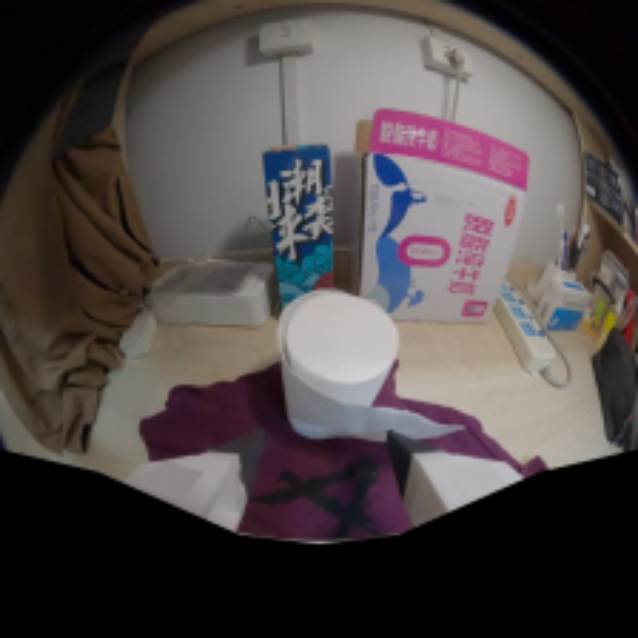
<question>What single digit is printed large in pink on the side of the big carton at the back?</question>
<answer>Zero</answer>
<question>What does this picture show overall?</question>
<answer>A gripper's wide-angle view of a wooden desk, with a white roll on a purple cloth in front of two printed boxes, a power strip and other items by a wall.</answer>
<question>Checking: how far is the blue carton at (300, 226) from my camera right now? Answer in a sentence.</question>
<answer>I'd say 10.2 in.</answer>
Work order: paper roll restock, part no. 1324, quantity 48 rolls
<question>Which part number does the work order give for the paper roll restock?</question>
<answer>Part no. 1324</answer>
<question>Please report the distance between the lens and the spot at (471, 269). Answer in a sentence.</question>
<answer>I'd say 11.0 in.</answer>
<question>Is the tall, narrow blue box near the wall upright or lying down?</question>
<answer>It is standing upright.</answer>
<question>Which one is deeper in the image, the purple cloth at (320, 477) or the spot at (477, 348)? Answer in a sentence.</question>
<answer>The spot at (477, 348) is the more distant one.</answer>
